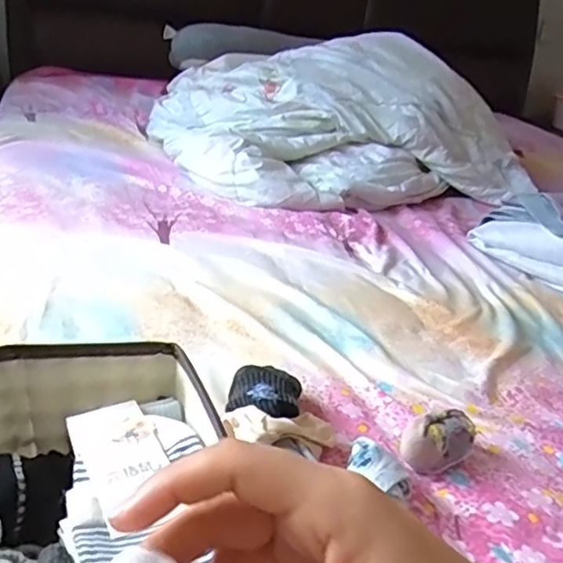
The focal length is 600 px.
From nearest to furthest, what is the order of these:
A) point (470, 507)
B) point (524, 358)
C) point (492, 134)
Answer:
point (470, 507)
point (524, 358)
point (492, 134)

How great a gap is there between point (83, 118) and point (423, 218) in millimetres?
900

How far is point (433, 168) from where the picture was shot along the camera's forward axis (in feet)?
4.384

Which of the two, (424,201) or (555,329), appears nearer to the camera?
(555,329)

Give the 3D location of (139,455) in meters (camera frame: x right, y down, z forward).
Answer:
(-0.079, 0.098, 0.335)

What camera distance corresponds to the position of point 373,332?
75.3cm

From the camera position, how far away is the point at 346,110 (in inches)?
50.54

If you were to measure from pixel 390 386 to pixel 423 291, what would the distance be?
0.264 meters

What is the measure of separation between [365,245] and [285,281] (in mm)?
219

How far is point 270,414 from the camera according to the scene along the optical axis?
0.508m

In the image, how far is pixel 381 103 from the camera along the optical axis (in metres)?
1.343

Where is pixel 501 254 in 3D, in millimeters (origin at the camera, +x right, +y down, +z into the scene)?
(376, -46, 1025)

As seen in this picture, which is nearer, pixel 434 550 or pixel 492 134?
pixel 434 550

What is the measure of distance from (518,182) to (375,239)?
0.553 metres

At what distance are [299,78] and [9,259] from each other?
0.775 metres

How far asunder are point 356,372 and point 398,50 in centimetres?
102.2

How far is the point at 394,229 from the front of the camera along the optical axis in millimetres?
1123

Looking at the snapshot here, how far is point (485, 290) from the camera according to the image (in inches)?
36.21

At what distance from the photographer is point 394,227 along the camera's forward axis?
113.8 cm

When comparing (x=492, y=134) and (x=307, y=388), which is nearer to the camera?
(x=307, y=388)

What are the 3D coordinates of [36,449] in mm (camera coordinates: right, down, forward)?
(-163, 112, 399)

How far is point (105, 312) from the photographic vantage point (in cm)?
71.7

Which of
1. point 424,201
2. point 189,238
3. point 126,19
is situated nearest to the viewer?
point 189,238
